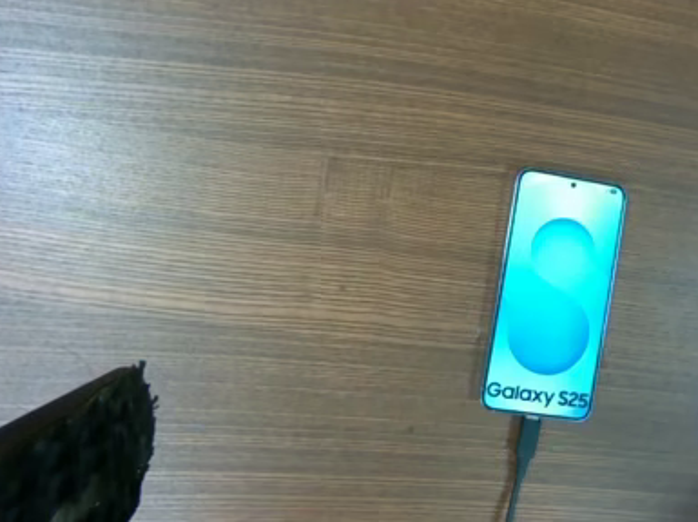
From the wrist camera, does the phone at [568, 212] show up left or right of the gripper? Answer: Looks like right.
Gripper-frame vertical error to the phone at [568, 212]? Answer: Go 0.093 meters down.
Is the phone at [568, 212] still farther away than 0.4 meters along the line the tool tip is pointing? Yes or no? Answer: No
